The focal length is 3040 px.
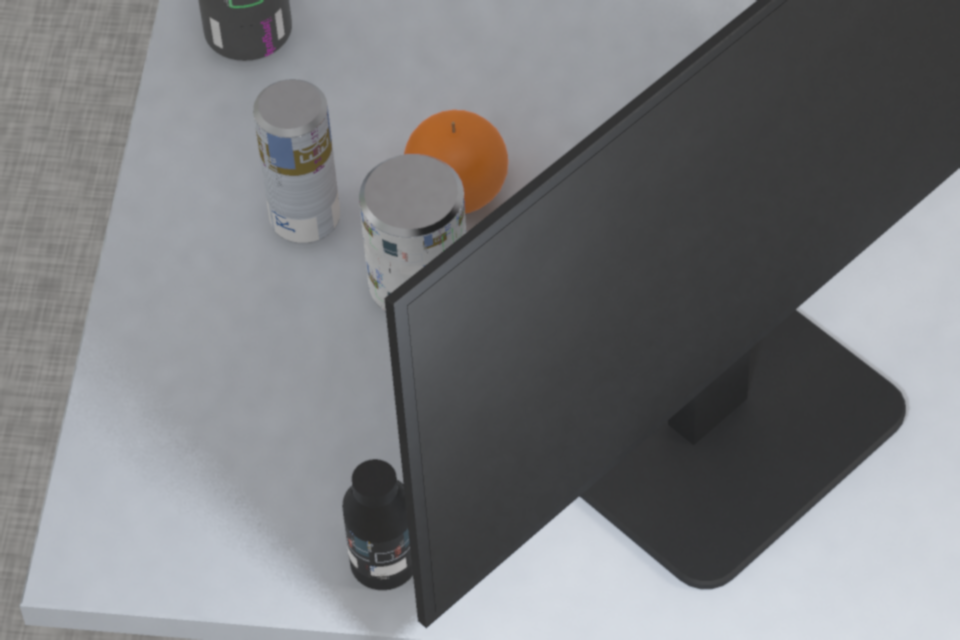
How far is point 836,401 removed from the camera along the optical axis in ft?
7.031

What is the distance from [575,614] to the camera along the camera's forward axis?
2063 mm

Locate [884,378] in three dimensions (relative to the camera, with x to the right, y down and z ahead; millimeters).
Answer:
(287, 41, 2153)

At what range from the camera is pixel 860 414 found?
2.136 m

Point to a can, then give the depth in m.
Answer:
(297, 160), 2.166 m

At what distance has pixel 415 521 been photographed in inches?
72.63

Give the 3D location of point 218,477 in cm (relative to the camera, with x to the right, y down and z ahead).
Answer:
(-18.4, 11.1, 213.6)

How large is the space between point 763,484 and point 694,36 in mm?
418

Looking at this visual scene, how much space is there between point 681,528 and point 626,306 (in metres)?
0.261

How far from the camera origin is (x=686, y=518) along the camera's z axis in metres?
2.092

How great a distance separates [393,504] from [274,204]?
308mm

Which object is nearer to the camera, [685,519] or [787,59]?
[787,59]

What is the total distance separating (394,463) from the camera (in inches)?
84.16

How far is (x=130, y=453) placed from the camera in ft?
7.055

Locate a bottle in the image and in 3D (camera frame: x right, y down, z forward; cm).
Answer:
(377, 527), at (-6.8, 13.8, 201.5)

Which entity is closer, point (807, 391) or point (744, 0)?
point (807, 391)

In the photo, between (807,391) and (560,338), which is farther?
(807,391)

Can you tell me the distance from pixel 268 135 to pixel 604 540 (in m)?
0.372

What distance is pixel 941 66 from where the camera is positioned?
2017 mm
